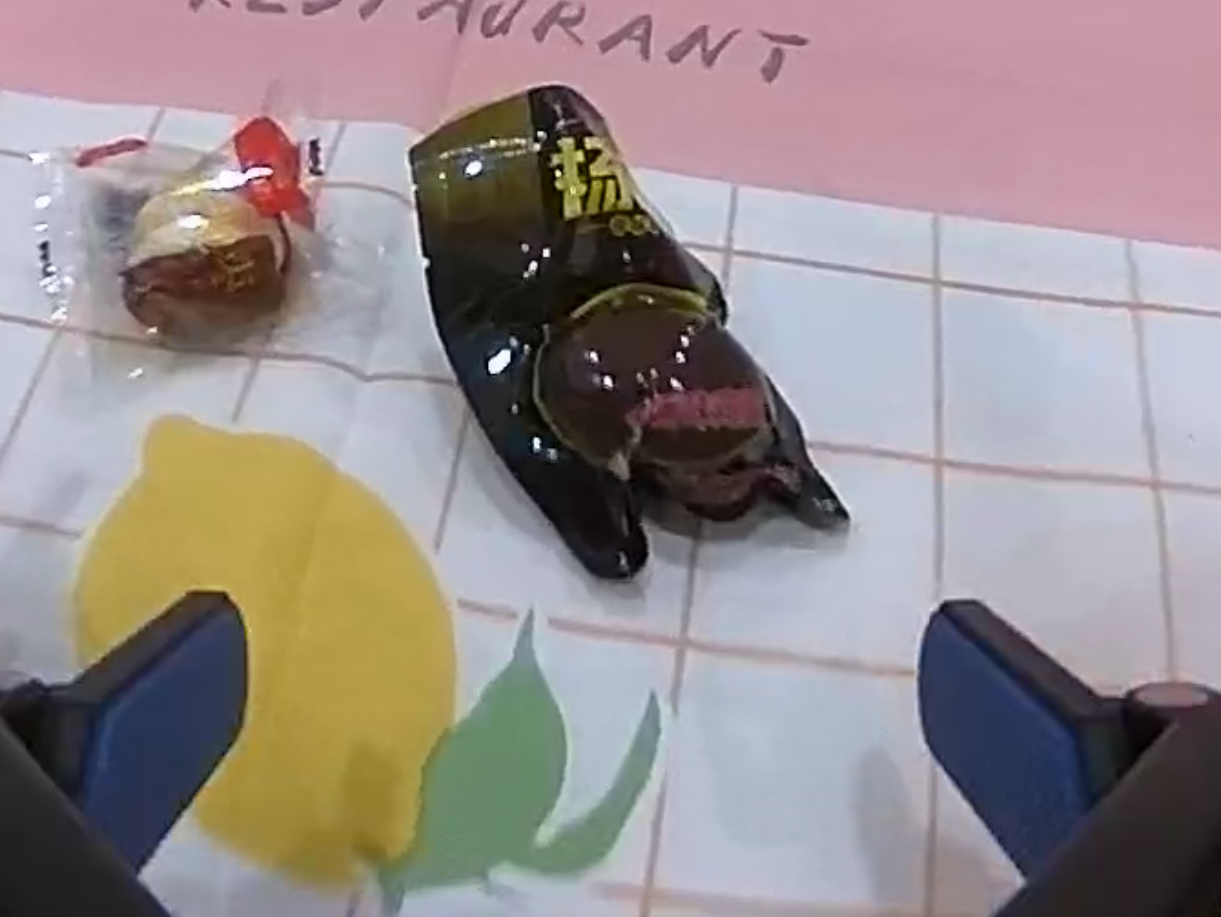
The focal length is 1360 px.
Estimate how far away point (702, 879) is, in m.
0.215
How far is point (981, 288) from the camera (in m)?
0.300
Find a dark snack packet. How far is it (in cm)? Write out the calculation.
Location: (593, 352)
Opposite edges: (463, 116), (690, 514)
Size in pixels = √((690 - 463)² + (514 - 116)²) = 458 px
Real size ≈ 8.4 cm
Distance = focal length · real size / size in pixels = 1360 · 8.4 / 458 = 24.9 cm
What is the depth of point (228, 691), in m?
0.123
